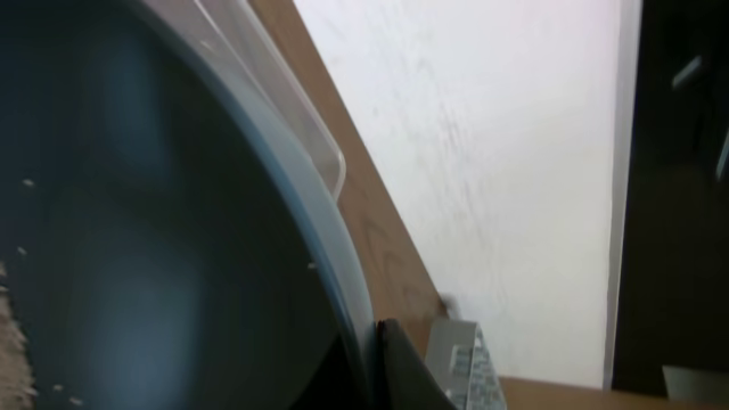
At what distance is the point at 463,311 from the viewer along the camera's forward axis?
930 millimetres

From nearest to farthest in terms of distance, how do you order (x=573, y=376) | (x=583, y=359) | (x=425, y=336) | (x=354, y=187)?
(x=354, y=187)
(x=425, y=336)
(x=583, y=359)
(x=573, y=376)

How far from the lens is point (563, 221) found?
0.62 meters

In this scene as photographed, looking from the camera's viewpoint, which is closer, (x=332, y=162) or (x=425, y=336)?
(x=332, y=162)

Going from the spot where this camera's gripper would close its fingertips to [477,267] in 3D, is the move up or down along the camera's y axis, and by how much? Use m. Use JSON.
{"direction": "down", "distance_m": 0.095}

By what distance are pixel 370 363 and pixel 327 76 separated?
50.4cm

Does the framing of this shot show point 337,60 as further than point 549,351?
No

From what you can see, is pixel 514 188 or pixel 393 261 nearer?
pixel 514 188

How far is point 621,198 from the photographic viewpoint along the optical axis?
1.842 feet

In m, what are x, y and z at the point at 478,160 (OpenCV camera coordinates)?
(0.174, -0.072, 0.577)

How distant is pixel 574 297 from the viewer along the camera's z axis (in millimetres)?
769

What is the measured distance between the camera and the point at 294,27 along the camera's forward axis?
0.46 meters

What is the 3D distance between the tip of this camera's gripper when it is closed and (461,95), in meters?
0.47

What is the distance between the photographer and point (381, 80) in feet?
1.72

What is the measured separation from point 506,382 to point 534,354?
0.26 metres

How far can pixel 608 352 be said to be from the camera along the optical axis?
900 mm

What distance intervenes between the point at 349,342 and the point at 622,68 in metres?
0.50

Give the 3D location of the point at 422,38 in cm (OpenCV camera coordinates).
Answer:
(6.9, -21.2, 46.4)

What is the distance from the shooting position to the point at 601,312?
780 mm

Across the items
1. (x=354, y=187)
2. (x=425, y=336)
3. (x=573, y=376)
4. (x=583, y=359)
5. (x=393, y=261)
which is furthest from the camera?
(x=573, y=376)

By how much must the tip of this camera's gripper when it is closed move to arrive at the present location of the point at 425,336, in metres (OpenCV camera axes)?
(0.127, 0.251, 0.712)

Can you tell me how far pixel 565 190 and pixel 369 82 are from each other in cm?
34.6

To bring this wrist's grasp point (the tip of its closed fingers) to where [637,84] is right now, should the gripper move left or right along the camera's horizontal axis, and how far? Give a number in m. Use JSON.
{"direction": "right", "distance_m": 0.326}

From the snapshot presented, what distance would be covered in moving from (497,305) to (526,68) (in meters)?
0.58

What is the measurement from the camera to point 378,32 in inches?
18.64

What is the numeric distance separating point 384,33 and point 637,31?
28.6 centimetres

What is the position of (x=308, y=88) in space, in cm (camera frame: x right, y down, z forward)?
(-7.8, -15.4, 48.2)
